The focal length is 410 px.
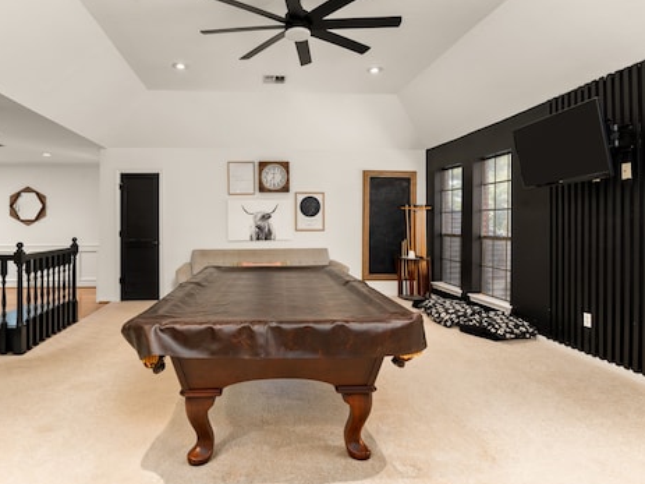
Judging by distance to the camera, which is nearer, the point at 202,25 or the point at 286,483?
the point at 286,483

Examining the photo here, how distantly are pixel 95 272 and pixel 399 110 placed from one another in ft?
20.7

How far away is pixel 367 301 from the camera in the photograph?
2215 millimetres

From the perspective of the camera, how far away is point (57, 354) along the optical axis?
3.49 metres

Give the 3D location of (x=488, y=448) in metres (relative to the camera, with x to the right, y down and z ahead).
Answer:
(0.85, 1.07, 2.29)

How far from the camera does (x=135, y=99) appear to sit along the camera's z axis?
5.12 metres

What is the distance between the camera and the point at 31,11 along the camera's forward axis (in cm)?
270

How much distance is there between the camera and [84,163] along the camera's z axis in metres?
7.38

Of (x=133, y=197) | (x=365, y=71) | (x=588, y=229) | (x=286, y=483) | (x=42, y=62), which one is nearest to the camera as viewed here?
(x=286, y=483)

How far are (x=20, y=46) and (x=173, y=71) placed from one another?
185 cm

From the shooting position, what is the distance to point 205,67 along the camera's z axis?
446cm

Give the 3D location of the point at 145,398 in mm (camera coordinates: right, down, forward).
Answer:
(-1213, 1064, 2695)

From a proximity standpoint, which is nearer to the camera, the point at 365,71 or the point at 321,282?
the point at 321,282

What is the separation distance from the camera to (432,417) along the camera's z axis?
8.58 feet

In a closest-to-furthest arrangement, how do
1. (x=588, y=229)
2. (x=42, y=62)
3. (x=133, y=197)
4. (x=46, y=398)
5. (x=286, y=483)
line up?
(x=286, y=483)
(x=46, y=398)
(x=42, y=62)
(x=588, y=229)
(x=133, y=197)

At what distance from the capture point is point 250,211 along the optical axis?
620 centimetres

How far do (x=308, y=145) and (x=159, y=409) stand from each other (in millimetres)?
4586

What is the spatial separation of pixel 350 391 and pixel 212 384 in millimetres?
643

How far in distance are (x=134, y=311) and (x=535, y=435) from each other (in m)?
4.66

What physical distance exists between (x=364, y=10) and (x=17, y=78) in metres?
3.05

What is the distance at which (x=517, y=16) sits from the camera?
3.51 m

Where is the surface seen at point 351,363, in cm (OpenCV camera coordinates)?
(12, 55, 190)

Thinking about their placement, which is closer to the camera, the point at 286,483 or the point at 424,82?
the point at 286,483
